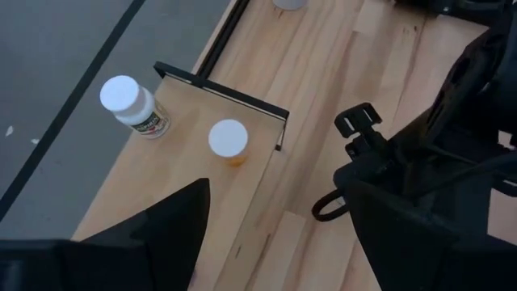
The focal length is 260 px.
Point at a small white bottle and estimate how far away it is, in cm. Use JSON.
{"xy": [128, 100], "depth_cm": 28.5}
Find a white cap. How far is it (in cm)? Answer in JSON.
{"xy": [229, 132], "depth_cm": 29.8}
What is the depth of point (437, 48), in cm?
56.2
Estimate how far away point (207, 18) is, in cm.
158.8
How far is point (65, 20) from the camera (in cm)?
162.1
